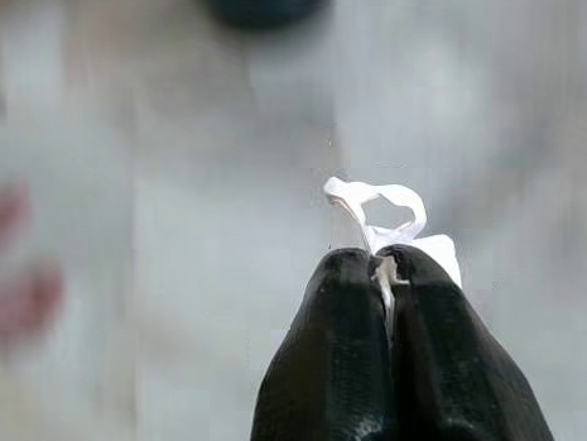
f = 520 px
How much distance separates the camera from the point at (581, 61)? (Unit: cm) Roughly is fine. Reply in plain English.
The picture puts the point at (581, 61) at a depth of 81 centimeters.

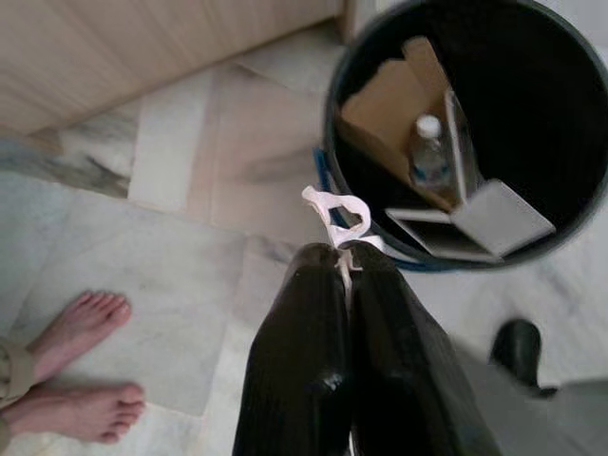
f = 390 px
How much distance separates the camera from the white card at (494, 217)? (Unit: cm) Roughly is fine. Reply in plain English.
The picture puts the white card at (494, 217) at a depth of 34 centimeters.

